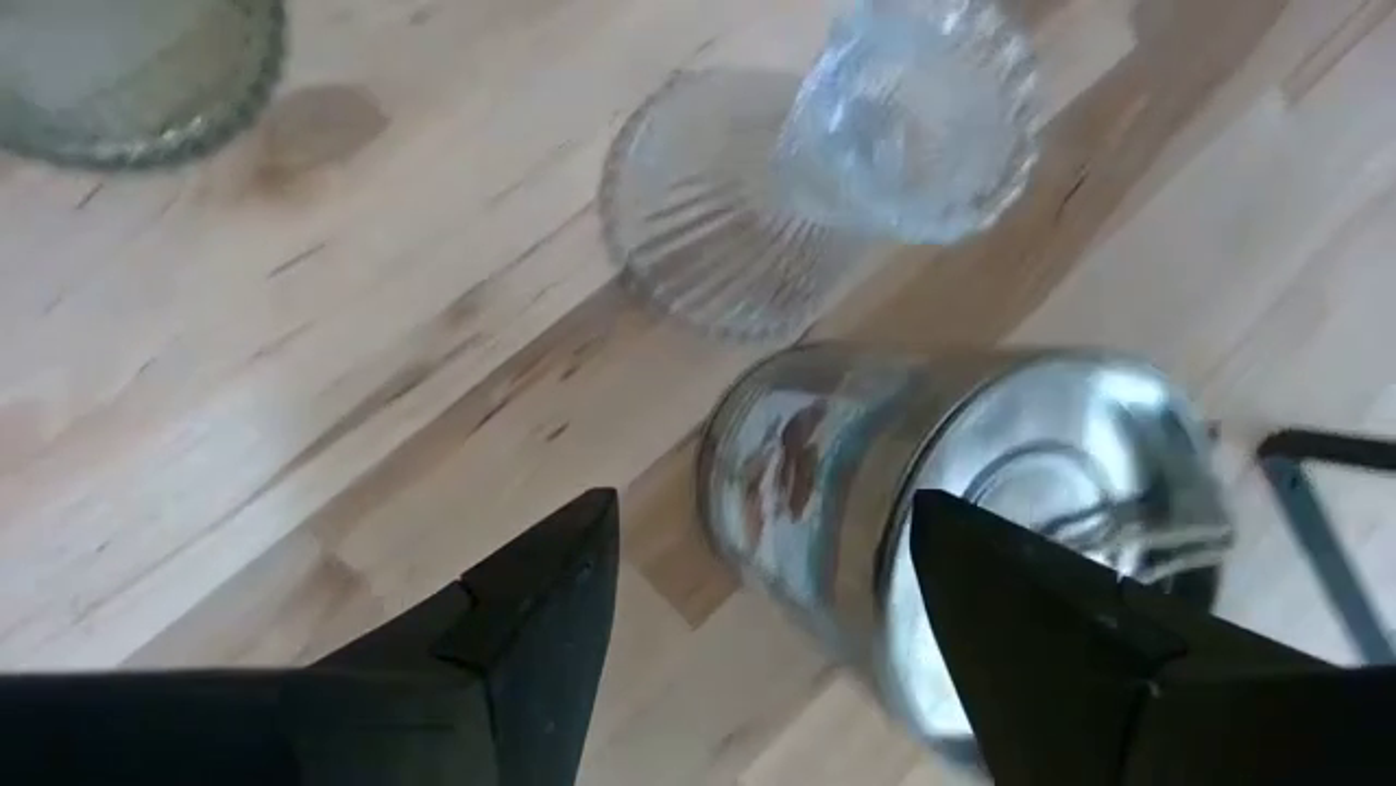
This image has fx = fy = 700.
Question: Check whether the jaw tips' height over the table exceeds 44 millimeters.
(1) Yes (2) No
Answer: (1) Yes

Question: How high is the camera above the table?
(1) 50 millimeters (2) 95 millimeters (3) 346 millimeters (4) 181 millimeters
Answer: (4) 181 millimeters

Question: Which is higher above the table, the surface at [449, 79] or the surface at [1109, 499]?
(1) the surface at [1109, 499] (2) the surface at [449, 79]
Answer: (1) the surface at [1109, 499]

